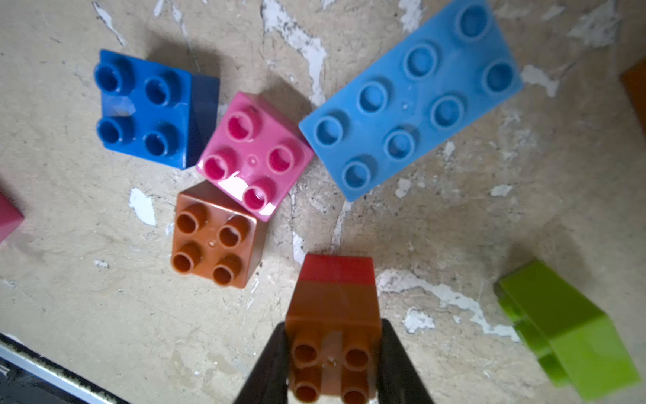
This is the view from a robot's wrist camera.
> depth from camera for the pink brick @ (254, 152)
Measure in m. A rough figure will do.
0.09m
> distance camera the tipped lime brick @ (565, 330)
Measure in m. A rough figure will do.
0.08m
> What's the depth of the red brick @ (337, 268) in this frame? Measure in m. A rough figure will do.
0.11m
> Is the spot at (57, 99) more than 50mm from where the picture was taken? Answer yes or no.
yes
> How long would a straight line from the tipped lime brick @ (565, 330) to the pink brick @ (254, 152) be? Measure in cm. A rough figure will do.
12cm
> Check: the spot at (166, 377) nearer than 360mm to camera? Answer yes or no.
yes
